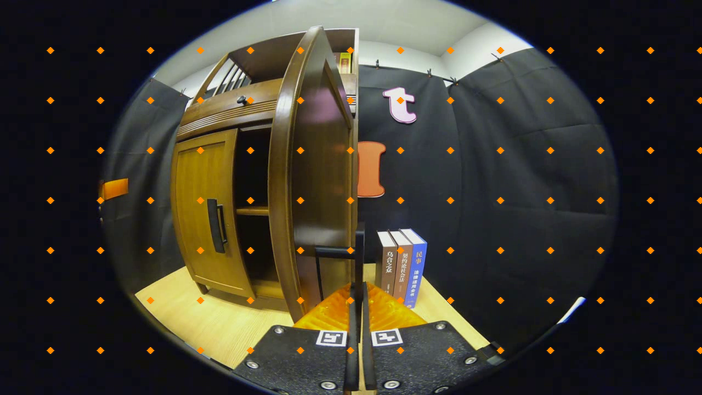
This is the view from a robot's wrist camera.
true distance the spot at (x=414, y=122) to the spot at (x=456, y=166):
39 centimeters
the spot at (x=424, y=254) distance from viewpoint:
45 centimeters
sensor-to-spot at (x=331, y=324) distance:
7 centimeters
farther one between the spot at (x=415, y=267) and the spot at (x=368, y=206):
The spot at (x=368, y=206)
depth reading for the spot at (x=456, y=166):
93 centimeters
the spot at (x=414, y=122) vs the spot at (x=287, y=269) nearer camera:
The spot at (x=287, y=269)
